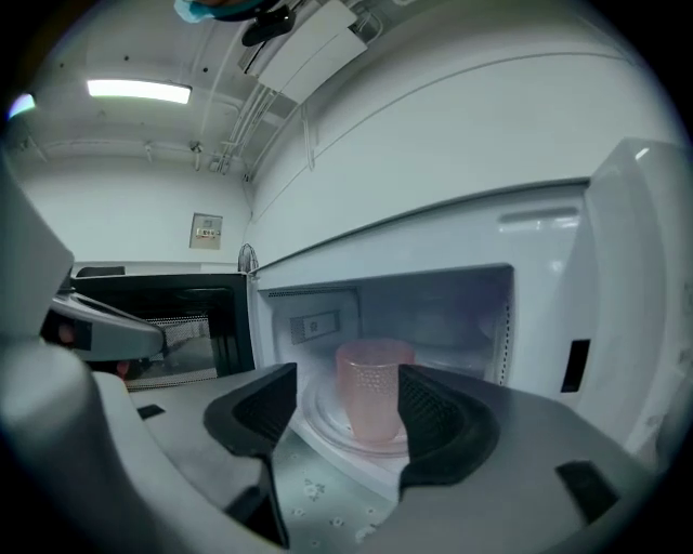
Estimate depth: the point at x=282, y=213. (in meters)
Close to 1.616 m.

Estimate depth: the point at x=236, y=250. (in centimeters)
About 229.4 cm from the camera.

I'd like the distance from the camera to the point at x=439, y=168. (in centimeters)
Roughly 60.5 cm from the viewpoint.

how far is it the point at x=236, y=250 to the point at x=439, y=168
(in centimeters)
~274.7 cm

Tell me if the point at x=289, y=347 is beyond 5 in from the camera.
Yes.

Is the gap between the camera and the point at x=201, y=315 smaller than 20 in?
Yes.

